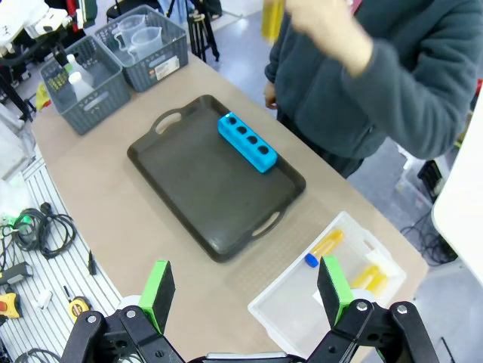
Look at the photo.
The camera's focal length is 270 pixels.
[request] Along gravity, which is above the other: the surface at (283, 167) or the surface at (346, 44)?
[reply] The surface at (346, 44).
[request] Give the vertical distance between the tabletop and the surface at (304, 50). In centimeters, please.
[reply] 21.0cm.
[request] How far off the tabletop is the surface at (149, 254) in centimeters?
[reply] 0.0cm.
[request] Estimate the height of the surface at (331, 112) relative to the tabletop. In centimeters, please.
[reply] 11.7cm.
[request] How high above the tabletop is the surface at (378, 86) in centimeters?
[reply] 36.3cm.
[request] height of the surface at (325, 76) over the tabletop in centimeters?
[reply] 19.1cm.
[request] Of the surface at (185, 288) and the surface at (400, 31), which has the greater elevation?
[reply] The surface at (400, 31).
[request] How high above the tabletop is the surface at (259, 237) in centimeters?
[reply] 3.5cm.
